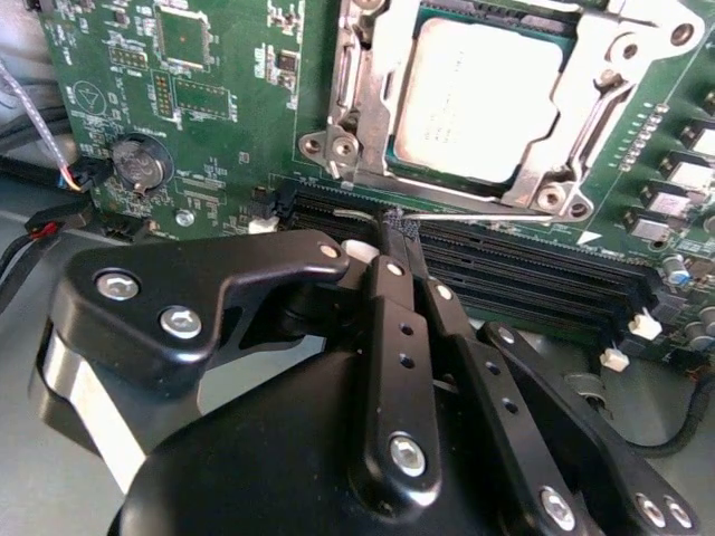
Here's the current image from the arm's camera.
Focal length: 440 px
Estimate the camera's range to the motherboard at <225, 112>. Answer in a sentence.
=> It's roughly 15.3 centimeters from the lens.
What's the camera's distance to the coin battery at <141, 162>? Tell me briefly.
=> 16.7 centimeters, roughly.
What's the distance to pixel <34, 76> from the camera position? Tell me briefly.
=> Maybe 18.0 centimeters.
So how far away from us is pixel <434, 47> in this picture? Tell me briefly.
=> Looks like 12.0 centimeters.
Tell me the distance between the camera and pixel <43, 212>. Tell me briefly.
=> Roughly 18.7 centimeters.
